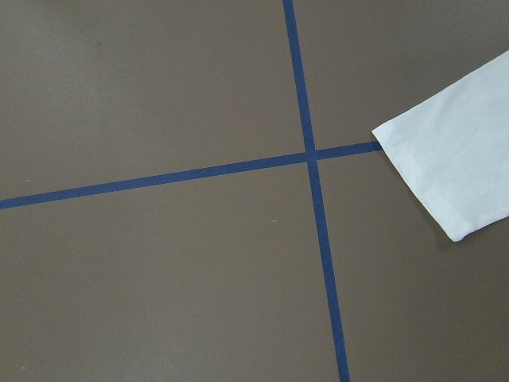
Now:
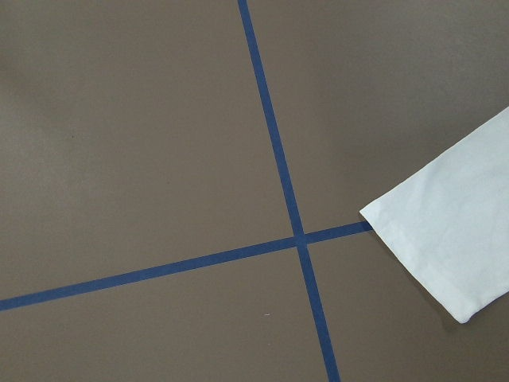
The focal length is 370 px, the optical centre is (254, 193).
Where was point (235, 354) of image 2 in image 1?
[243, 252]
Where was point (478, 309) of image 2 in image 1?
[473, 230]
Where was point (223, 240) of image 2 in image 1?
[239, 152]
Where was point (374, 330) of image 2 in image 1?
[371, 242]
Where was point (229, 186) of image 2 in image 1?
[247, 100]
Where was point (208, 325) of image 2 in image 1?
[221, 226]
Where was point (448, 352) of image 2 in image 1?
[437, 266]
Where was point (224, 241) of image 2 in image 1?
[239, 153]
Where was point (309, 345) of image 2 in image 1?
[310, 250]
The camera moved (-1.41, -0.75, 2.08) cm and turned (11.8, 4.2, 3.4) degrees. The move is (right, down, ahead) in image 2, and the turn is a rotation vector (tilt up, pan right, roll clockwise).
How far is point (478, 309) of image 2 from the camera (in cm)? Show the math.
Same point in image 1: (473, 230)
Lens distortion: small
With the camera's turn undone = (473, 230) rotated by (-11.8, -4.2, -3.4) degrees = (449, 294)
Shift in x = 449 - 478 = -29 px
Pixels from centre = 449 - 254 = 195 px
Depth = (focal length × move right - pixels from centre × move ahead) / shift = (370 × (-1.41) - 195 × 2.08) / (-29) = (-521.7 - 405.6) / (-29) = -927.3 / (-29) = 32.0 cm
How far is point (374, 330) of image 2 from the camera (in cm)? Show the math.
Same point in image 1: (371, 242)
Lens distortion: small
With the camera's turn undone = (371, 242) rotated by (-11.8, -4.2, -3.4) degrees = (352, 314)
Shift in x = 352 - 374 = -22 px
Pixels from centre = 352 - 254 = 98 px
Depth = (focal length × move right - pixels from centre × move ahead) / shift = (370 × (-1.41) - 98 × 2.08) / (-22) = (-521.7 - 203.84) / (-22) = -725.54 / (-22) = 33.0 cm
